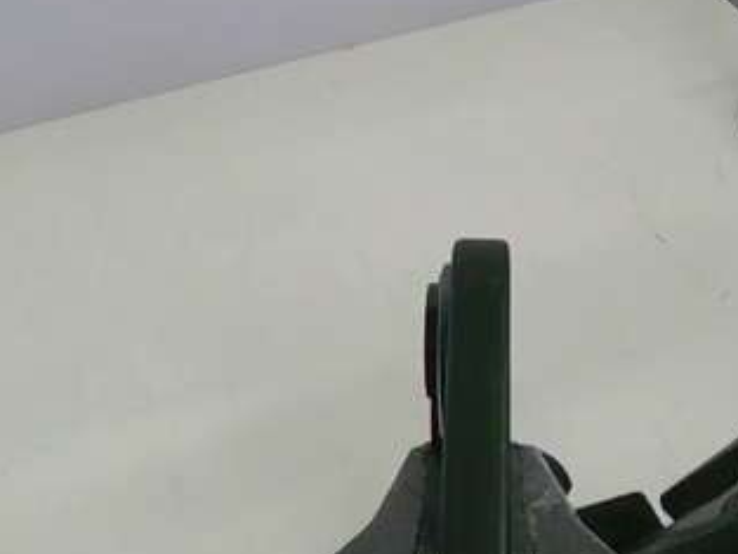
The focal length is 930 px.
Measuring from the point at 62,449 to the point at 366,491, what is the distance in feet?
0.564

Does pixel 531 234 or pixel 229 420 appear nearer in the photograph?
pixel 229 420

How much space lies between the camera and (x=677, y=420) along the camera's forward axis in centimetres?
58.3

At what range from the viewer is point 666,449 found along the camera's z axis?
56.9 centimetres

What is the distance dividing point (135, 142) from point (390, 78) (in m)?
0.211

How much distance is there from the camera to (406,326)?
2.018 feet

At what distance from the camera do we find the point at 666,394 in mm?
596

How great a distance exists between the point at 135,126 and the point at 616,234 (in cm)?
36.4

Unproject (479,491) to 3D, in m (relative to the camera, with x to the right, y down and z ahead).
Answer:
(0.013, 0.024, 0.104)

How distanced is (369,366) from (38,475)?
19.9cm

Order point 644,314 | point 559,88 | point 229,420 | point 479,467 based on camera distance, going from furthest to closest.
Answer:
point 559,88 → point 644,314 → point 229,420 → point 479,467

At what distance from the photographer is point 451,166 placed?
72.0 cm

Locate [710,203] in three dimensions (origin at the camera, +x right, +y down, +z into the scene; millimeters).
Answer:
(274, -59, 721)

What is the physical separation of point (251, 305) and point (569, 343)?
0.697 feet

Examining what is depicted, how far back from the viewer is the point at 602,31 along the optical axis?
856 mm

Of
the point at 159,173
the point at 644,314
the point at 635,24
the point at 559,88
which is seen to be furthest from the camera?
the point at 635,24

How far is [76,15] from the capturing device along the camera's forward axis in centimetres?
66.5

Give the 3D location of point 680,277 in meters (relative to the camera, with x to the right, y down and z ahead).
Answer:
(0.231, -0.001, 0.666)

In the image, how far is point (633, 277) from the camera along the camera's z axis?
662 millimetres

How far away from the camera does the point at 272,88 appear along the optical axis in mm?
756

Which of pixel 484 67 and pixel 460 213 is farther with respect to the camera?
pixel 484 67

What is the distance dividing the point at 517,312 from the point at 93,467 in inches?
11.26

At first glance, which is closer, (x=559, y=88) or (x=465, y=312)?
(x=465, y=312)
